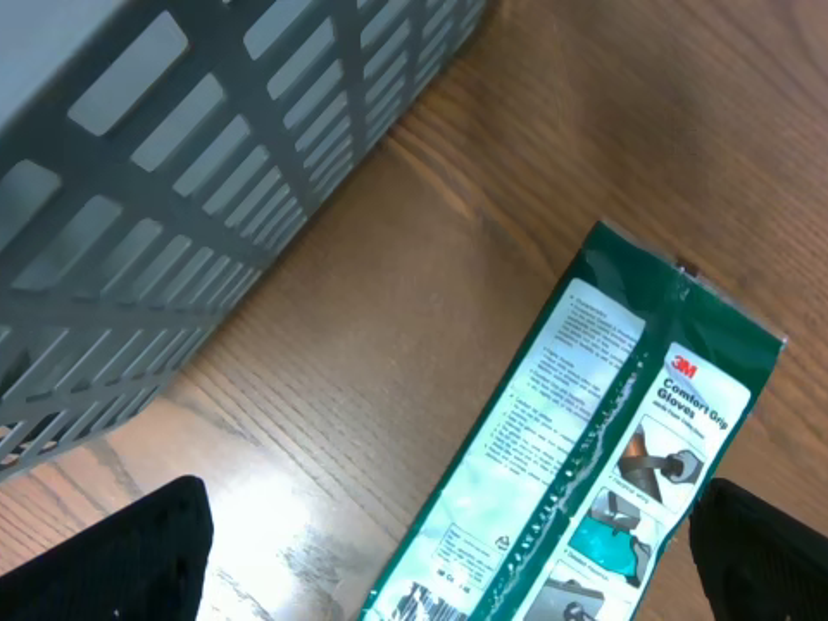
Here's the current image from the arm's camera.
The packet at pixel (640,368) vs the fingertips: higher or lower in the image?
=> Higher.
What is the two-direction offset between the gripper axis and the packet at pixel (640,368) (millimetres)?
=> Right: 115 mm / down: 104 mm.
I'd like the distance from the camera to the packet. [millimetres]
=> About 332 mm.
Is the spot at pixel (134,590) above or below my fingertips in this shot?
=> Below.
